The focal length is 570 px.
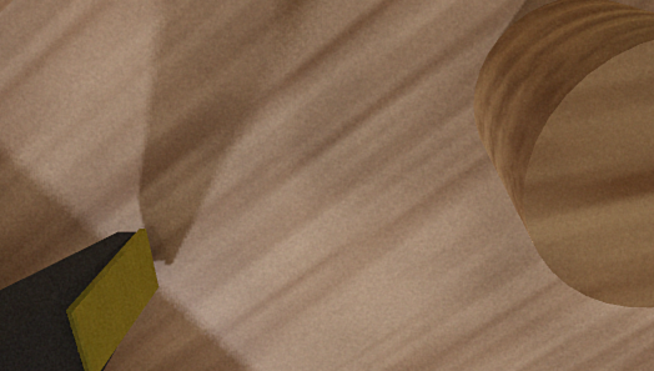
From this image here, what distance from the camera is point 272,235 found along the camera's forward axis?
10.8 centimetres

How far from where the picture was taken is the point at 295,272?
0.111 meters

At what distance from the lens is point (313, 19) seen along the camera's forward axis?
9.1 cm

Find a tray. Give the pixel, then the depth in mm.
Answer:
(361, 150), 100 mm

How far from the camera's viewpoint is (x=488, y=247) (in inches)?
4.16

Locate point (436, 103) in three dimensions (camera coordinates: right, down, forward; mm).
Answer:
(19, -14, 95)

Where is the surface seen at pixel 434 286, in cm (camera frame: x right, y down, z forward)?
(2.1, 2.0, 11.0)

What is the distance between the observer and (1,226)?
11.2cm

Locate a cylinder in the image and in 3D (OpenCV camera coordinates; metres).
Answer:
(647, 148), at (0.035, -0.004, 0.058)

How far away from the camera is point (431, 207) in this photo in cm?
10.3

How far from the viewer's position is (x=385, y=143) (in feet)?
0.324

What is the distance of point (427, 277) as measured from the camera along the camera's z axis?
10.9 centimetres
